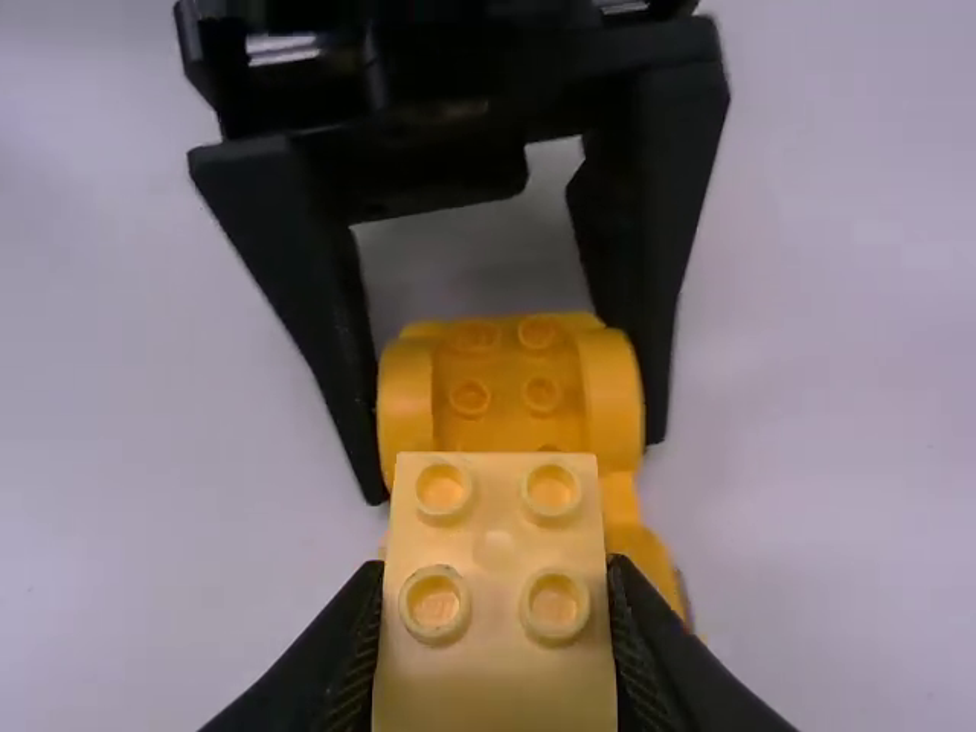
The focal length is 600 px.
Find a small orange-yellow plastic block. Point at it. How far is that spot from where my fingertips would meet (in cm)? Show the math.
Where the fingertips would meet: pixel (494, 592), depth: about 9.5 cm
Small orange-yellow plastic block: pixel (496, 610), depth: about 8.2 cm
Forward = object depth - fingertip depth = 8.2 - 9.5 = -1.3 cm
Right of the fingertips: about 0.0 cm
Down from the fingertips: about -0.2 cm
Distance = sqrt(forward^2 + right^2 + down^2) = sqrt((-1.3)^2 + 0.0^2 + (-0.2)^2) = 1.3 cm
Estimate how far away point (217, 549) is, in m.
0.140
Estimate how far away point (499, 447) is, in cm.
11.5
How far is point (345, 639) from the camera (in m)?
0.070
